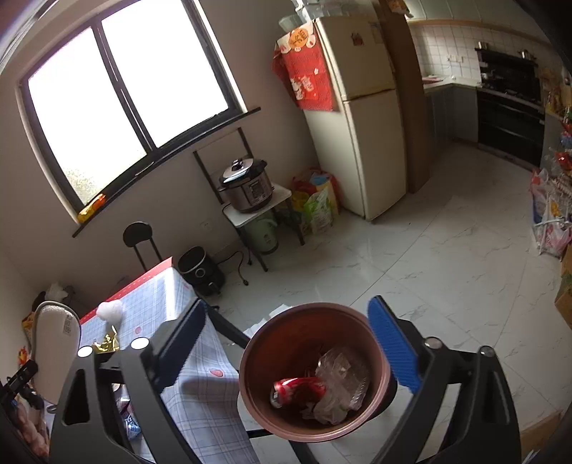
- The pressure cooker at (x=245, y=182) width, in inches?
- approx. 11.4 in
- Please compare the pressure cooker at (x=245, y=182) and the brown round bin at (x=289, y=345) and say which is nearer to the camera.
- the brown round bin
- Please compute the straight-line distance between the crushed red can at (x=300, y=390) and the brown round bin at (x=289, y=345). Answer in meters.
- approx. 0.103 m
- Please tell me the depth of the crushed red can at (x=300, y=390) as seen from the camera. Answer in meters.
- approx. 0.343 m
